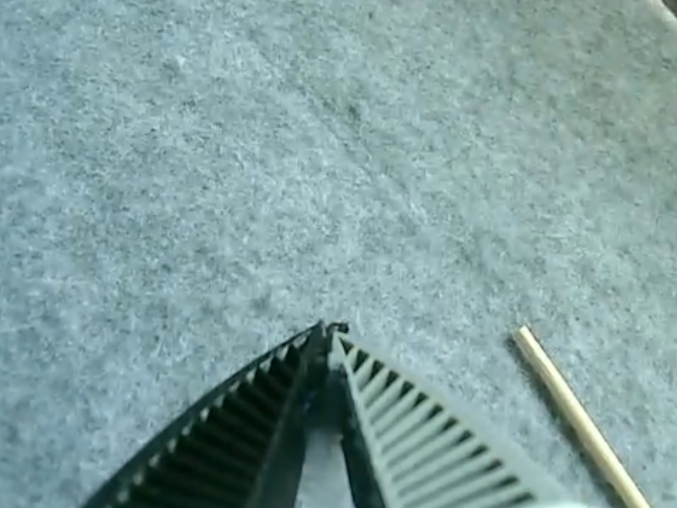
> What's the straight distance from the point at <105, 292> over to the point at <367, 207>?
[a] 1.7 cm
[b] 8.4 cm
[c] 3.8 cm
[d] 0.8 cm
[b]
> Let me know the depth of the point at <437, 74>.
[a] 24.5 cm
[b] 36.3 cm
[a]
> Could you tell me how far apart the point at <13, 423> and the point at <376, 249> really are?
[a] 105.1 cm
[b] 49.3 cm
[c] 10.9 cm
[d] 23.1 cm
[c]
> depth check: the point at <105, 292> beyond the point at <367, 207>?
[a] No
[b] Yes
[a]
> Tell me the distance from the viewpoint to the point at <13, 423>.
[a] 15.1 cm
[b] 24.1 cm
[a]
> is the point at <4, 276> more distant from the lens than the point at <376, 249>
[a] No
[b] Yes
[a]
